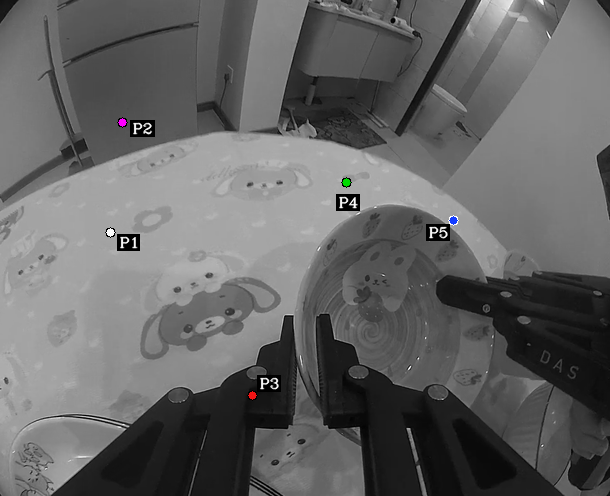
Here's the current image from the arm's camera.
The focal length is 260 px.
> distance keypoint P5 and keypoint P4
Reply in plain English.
The distance separating keypoint P5 and keypoint P4 is roughly 13.9 centimeters.
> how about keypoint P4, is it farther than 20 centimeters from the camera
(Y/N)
Y.
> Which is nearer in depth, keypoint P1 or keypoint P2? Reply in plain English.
Between keypoint P1 and keypoint P2, the one that comes first in depth is keypoint P1.
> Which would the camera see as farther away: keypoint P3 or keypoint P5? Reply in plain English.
Ranking keypoint P3 and keypoint P5 by depth, the farther comes out as keypoint P5.
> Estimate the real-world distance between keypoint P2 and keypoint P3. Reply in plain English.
In the real scene, keypoint P2 and keypoint P3 are separated by 113.3 centimeters, point to point.
